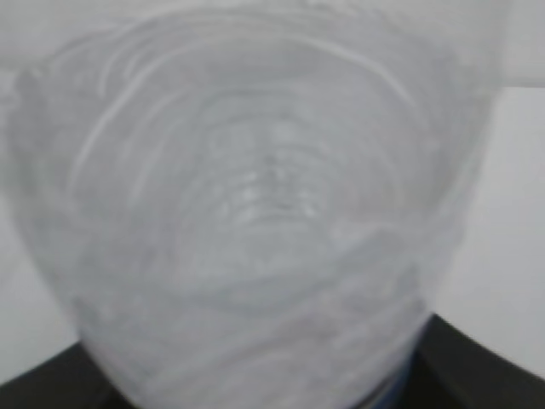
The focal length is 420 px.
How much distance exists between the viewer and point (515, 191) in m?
0.30

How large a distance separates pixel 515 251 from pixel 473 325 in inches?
2.58

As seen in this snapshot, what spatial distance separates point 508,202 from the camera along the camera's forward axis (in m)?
0.29

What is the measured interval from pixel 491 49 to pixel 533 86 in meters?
0.06

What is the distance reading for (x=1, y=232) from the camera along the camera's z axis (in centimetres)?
29.4

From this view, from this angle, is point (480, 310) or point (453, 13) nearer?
point (480, 310)

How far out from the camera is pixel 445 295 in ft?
0.78

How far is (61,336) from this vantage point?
0.753ft

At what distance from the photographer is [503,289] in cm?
23.9

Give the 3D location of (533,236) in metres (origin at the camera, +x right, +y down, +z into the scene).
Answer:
(0.164, 0.030, 0.267)

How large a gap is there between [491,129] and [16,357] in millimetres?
375

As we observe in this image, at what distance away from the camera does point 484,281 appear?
0.24 metres

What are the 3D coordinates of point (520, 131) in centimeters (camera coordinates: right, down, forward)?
(20.7, -4.8, 35.5)

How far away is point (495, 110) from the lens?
0.38 metres

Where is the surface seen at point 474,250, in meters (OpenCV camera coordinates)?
(0.124, 0.038, 0.261)

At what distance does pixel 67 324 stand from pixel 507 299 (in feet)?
0.81

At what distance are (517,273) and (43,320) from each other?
0.896ft

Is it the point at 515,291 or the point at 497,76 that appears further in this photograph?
the point at 497,76

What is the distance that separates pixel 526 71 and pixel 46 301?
0.44m

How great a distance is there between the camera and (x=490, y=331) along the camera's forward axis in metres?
0.22
